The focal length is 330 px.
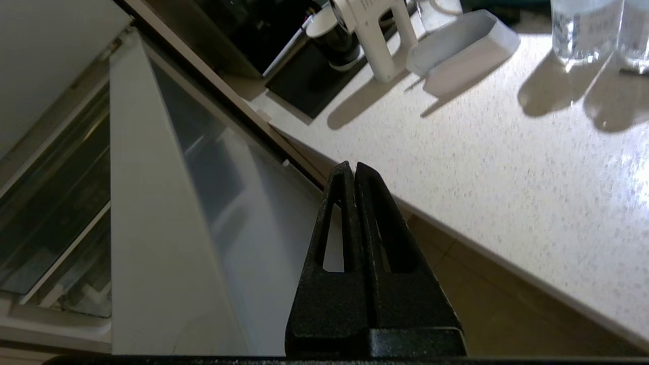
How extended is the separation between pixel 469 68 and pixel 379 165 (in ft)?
0.690

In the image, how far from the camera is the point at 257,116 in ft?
2.476

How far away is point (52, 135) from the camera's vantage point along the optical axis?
0.556 m

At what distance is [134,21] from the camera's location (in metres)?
0.572

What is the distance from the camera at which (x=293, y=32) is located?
98.9cm

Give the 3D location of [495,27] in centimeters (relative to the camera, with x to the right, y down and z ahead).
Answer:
(26.7, -24.5, 50.6)

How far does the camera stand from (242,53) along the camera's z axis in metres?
0.895

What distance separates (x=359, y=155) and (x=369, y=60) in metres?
0.192

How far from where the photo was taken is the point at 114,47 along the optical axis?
558 millimetres

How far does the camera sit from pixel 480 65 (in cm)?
51.1

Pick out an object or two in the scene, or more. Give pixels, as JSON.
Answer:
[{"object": "fridge drawer", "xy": [167, 212]}]

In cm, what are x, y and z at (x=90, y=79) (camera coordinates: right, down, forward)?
(-40.5, -18.1, 55.8)

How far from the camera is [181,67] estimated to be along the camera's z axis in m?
0.642

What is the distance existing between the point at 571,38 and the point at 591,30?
0.068 ft
